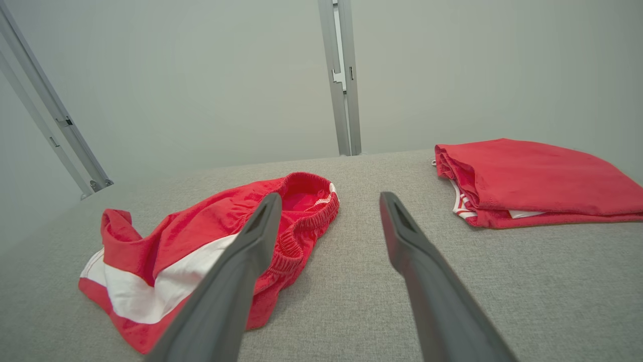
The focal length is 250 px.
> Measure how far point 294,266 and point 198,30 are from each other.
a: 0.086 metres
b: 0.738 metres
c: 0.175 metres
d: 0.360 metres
b
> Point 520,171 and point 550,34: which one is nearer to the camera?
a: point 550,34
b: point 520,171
b
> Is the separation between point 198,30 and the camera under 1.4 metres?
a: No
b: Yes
b
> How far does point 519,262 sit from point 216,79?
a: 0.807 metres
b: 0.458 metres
a
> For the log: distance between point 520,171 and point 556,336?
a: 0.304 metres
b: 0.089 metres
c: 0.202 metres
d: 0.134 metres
c
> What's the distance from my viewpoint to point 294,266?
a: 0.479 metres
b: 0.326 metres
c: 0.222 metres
c
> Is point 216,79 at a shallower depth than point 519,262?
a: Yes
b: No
b
